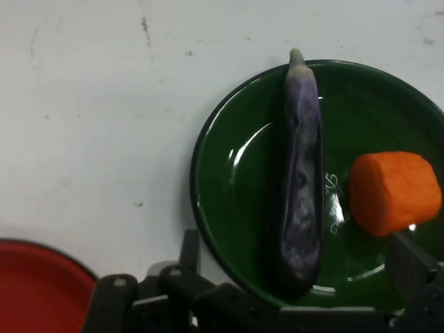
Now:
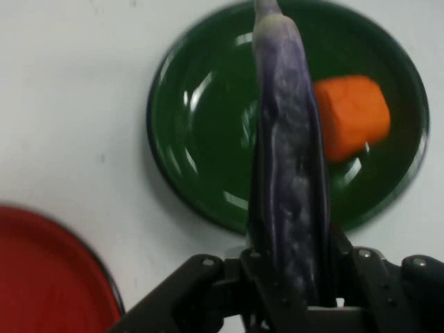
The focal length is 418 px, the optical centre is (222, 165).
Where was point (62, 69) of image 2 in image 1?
[113, 107]
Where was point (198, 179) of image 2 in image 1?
[234, 236]
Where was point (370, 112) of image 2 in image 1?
[421, 192]
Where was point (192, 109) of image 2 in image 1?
[235, 166]
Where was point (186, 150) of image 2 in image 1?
[225, 206]
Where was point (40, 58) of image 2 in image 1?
[93, 95]
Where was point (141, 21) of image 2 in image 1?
[196, 71]
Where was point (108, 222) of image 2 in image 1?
[136, 268]
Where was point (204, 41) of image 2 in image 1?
[256, 98]
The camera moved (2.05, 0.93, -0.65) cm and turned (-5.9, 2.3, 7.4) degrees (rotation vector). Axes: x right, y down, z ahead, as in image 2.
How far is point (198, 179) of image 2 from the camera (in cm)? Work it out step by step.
Same point in image 1: (234, 236)
Lens distortion: small
Without the rotation = (234, 236) rotated by (5.9, -2.3, -7.4) degrees = (223, 191)
Disparity in x = 223 - 198 = 25 px
Pixels from centre = 223 - 222 = 1 px
Depth = (focal length * move right - pixels from centre * move ahead) / disparity = (418 * 2.05 - 1 * (-0.65)) / 25 = (856.9 - (-0.65)) / 25 = 857.55 / 25 = 34.3 cm
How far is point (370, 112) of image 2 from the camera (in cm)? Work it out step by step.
Same point in image 1: (421, 192)
Lens distortion: small
Without the rotation = (421, 192) rotated by (5.9, -2.3, -7.4) degrees = (400, 125)
Disparity in x = 400 - 370 = 30 px
Pixels from centre = 400 - 222 = 178 px
Depth = (focal length * move right - pixels from centre * move ahead) / disparity = (418 * 2.05 - 178 * (-0.65)) / 30 = (856.9 - (-115.7)) / 30 = 972.6 / 30 = 32.4 cm
